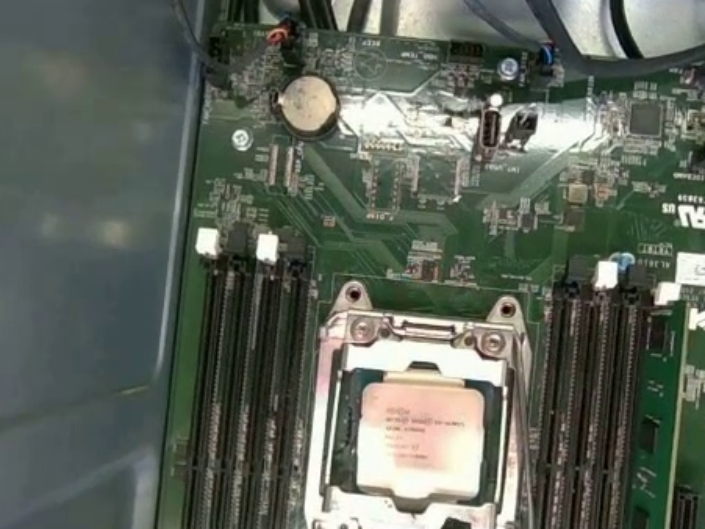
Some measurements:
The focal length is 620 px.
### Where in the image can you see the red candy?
I don't see the red candy anywhere in the frame.

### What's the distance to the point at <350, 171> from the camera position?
23.0 cm.

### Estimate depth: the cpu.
21.0 cm.

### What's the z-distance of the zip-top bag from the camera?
I don't see the zip-top bag anywhere in the frame.

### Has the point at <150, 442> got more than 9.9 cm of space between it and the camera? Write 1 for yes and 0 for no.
1

